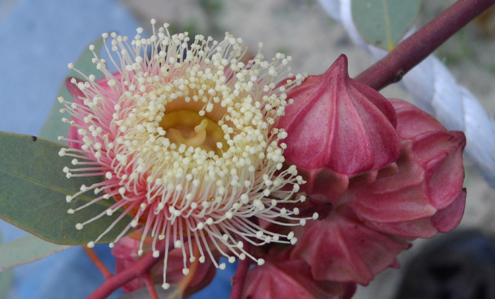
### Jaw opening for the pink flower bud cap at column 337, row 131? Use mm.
Something like 25 mm.

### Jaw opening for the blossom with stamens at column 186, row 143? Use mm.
Something like 51 mm.

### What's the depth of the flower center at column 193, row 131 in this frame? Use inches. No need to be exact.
6 in or so.

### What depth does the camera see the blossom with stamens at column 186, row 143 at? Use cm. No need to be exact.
I'd estimate 15 cm.

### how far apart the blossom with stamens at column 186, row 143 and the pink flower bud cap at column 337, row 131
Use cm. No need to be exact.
Approximately 3 cm.

